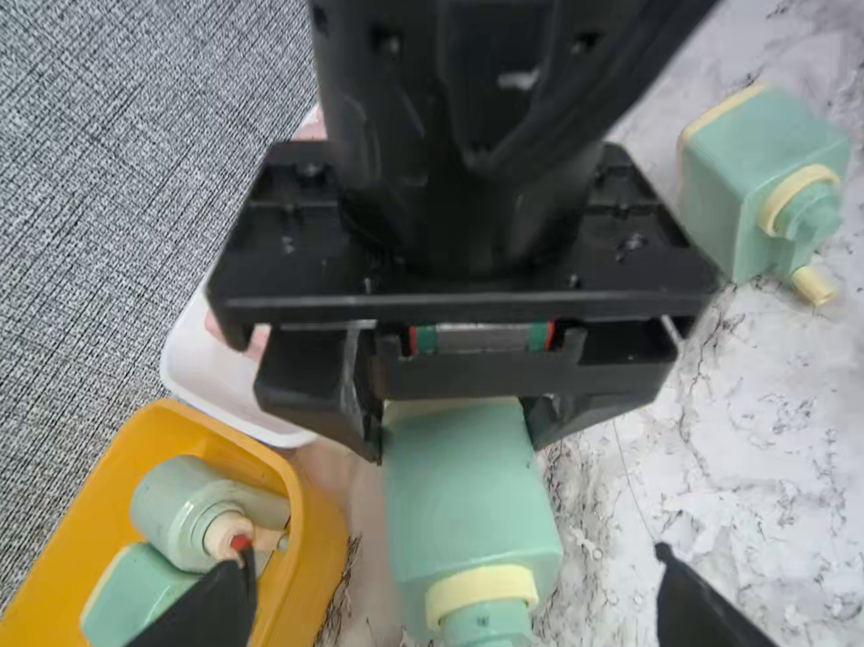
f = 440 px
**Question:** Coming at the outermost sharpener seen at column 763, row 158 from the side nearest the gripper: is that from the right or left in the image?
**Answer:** Left

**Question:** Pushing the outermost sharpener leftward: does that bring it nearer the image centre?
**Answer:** Yes

